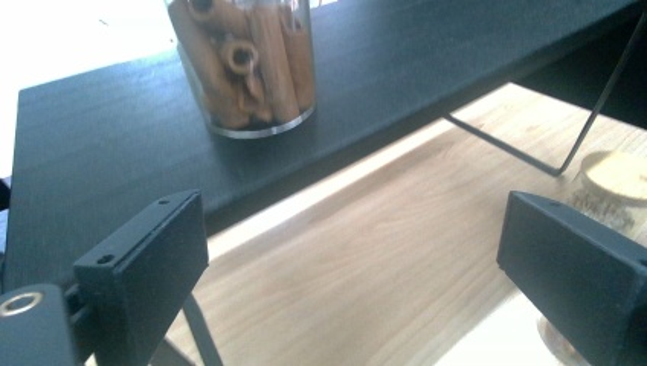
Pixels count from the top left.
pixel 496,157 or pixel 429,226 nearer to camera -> Pixel 429,226
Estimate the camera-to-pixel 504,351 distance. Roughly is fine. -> 0.25 metres
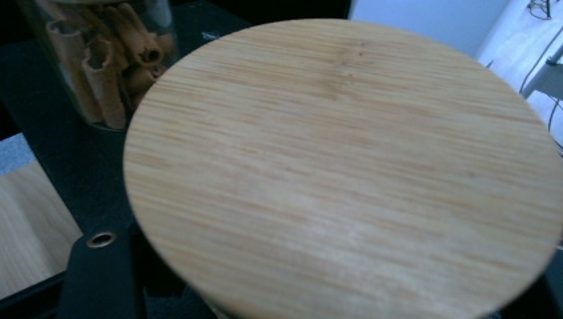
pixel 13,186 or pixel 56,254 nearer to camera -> Pixel 56,254
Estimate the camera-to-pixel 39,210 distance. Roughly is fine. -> 0.35 metres
